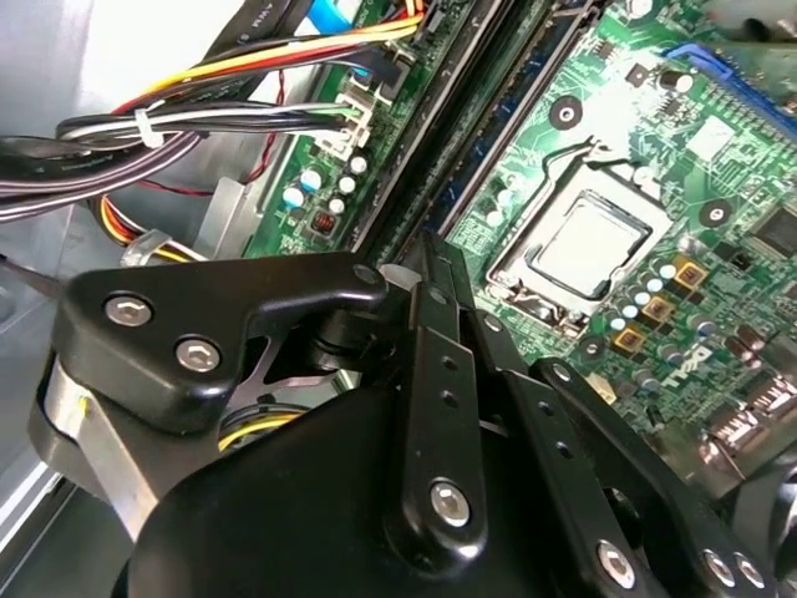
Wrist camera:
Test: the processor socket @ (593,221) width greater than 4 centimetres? yes
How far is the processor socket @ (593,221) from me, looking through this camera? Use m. 0.191 metres
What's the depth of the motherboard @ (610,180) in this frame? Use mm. 184 millimetres
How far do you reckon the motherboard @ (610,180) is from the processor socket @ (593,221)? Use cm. 1.6 centimetres
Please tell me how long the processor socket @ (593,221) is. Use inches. 2.8 inches
